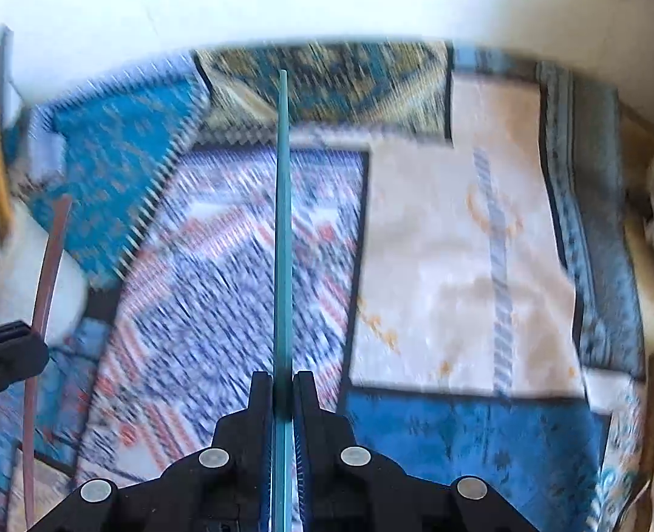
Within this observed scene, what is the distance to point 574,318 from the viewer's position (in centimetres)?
22.5

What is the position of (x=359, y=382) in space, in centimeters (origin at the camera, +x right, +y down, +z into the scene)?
(2.1, 7.0, 21.9)

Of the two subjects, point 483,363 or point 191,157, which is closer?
point 483,363

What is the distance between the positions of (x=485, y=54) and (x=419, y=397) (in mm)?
296

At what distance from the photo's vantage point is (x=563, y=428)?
18.9 cm

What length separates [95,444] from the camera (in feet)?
0.653

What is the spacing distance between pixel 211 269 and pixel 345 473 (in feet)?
0.699

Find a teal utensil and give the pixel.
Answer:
(282,230)

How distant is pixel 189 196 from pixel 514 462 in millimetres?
313

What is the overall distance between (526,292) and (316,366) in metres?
0.155

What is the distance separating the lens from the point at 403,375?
220 mm

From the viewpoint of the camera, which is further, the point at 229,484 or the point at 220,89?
the point at 220,89

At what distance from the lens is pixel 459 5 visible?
252 mm

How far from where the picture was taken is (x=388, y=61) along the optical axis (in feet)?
0.990

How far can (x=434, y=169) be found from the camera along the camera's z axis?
29.7 centimetres

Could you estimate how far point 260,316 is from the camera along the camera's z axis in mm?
243

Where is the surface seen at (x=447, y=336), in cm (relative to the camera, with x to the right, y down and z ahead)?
(7.9, 4.4, 23.0)

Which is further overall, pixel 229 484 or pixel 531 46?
pixel 531 46
